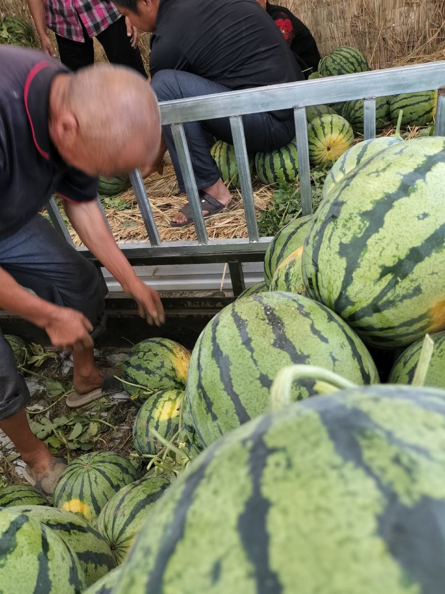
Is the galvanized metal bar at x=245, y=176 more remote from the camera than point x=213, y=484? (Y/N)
Y.
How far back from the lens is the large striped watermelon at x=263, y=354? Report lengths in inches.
About 40 inches from the camera.
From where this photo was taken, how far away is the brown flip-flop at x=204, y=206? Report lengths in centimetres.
I'd say 224 centimetres.
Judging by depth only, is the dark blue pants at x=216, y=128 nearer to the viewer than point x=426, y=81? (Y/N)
N.
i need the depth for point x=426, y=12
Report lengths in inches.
Roughly 113 inches.
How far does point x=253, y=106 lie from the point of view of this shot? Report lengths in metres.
I'd say 1.63 metres.
